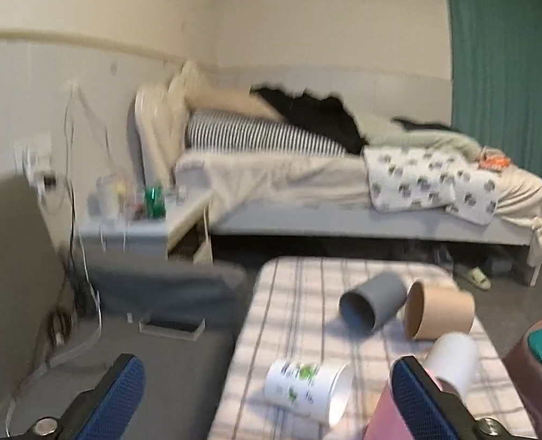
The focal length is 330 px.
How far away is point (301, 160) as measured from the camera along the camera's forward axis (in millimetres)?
1484

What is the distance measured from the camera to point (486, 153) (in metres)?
1.642

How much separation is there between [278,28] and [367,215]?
2.059m

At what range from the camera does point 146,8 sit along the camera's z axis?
142.2 centimetres

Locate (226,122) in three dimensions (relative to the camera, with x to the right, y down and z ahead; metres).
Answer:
(-0.232, -0.515, 1.670)

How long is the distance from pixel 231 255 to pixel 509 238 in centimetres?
147.6

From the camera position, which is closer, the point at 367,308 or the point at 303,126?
the point at 367,308

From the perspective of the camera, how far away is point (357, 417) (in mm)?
313

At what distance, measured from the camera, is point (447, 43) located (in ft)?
7.861

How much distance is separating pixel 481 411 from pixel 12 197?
102.7 cm

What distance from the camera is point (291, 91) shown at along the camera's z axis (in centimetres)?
272.8

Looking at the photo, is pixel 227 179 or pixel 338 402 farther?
pixel 227 179

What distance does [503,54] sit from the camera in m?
2.320

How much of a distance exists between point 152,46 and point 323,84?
158.7 centimetres

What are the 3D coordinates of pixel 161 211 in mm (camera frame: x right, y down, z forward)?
(-358, -34, 1039)

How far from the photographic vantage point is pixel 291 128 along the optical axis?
1.610 meters

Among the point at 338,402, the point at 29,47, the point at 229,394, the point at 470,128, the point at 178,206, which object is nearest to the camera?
the point at 338,402

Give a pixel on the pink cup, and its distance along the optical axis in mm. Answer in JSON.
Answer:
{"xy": [386, 431], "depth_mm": 245}
